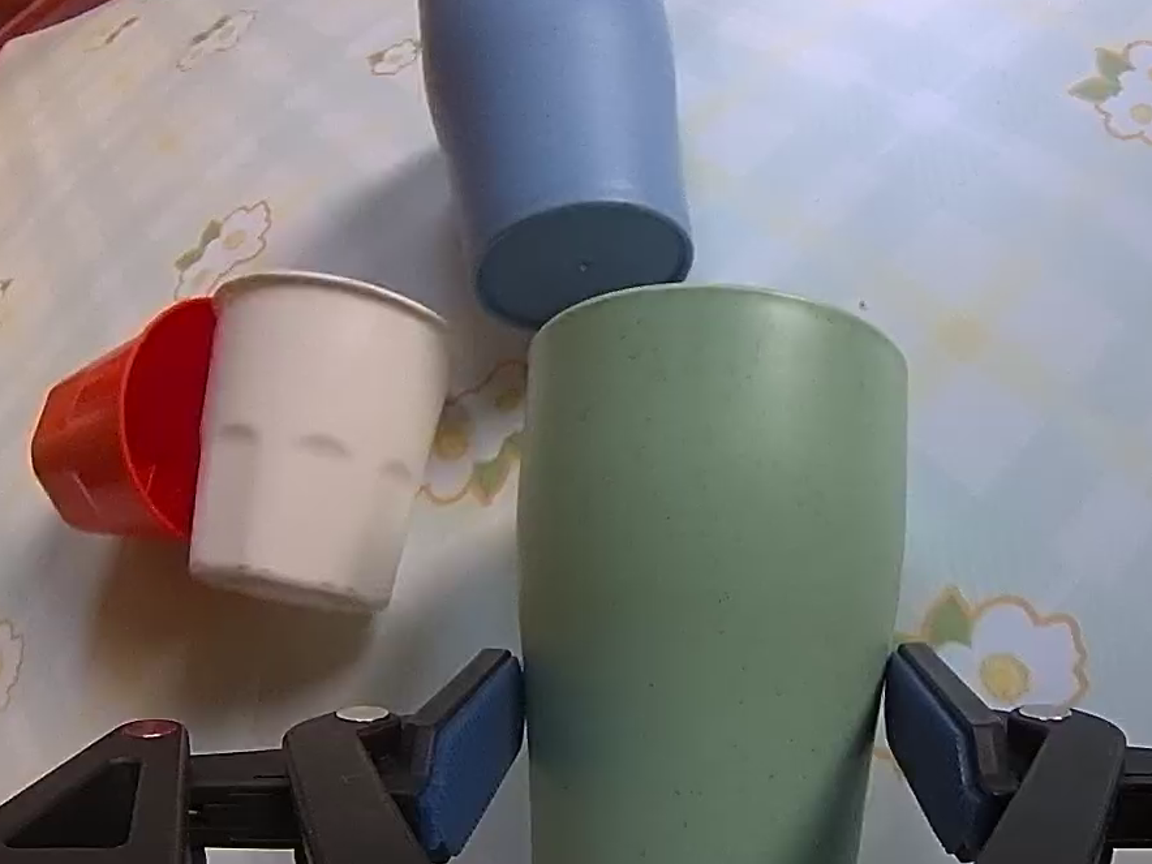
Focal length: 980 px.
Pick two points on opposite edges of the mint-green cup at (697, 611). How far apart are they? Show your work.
Real size ≈ 5.0 cm
Edges: (521, 606), (896, 617)
Size in the image = √((896 - 521)² + (617 - 606)²) = 375 px
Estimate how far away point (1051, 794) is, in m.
0.080
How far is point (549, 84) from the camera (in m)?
0.223
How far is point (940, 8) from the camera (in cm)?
28.3
